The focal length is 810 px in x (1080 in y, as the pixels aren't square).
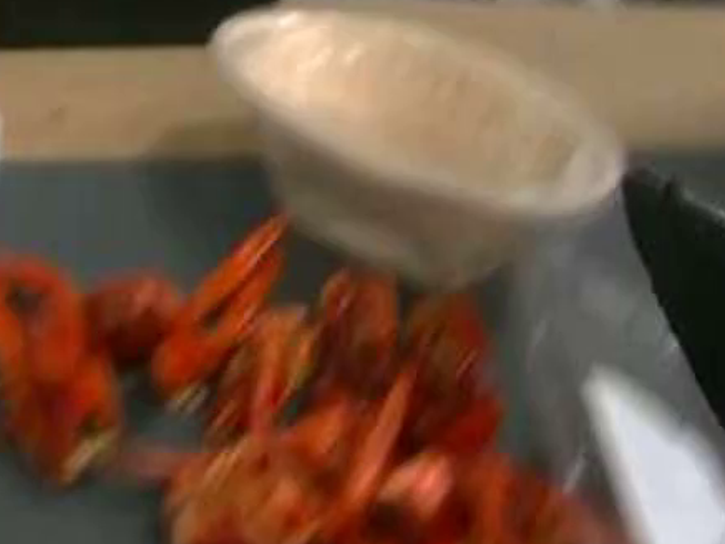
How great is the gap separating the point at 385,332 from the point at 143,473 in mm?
109

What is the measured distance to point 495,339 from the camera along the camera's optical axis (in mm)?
400

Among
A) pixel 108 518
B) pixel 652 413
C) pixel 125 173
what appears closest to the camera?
pixel 108 518

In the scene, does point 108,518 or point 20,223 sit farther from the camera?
point 20,223

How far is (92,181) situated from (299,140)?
0.465 ft

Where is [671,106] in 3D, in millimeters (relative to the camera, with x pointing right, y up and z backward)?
(245, 102, -698)

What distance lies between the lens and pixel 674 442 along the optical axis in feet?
1.168

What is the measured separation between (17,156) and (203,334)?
17.7 centimetres

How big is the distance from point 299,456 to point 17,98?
0.307 metres

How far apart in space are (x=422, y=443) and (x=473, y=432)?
20 millimetres

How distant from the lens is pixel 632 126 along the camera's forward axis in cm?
65.5

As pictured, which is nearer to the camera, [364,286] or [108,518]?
[108,518]

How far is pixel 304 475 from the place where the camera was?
0.977 ft

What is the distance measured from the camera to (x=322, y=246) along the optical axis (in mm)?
431

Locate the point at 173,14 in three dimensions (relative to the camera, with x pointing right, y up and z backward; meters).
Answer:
(-0.136, 0.140, -0.564)

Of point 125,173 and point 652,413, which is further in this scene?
point 125,173

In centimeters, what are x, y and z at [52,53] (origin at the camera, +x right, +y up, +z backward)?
(-22.1, 11.6, -54.5)

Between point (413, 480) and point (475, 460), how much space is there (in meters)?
0.028

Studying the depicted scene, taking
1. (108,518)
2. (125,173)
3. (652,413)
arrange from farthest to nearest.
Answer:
(125,173) → (652,413) → (108,518)

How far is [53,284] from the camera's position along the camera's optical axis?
0.339 metres

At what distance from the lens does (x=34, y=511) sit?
283mm

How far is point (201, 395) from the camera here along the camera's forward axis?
33.4 cm

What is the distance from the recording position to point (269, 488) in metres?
0.288
